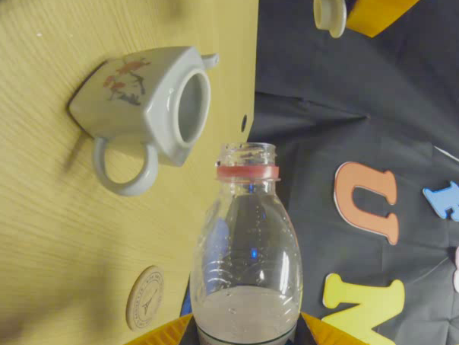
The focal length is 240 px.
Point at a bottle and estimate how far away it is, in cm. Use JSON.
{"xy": [244, 282], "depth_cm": 11.2}
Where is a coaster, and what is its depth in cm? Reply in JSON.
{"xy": [149, 285], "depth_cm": 40.5}
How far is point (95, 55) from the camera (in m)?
0.177
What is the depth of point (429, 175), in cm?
100.4
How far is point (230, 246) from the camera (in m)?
0.114
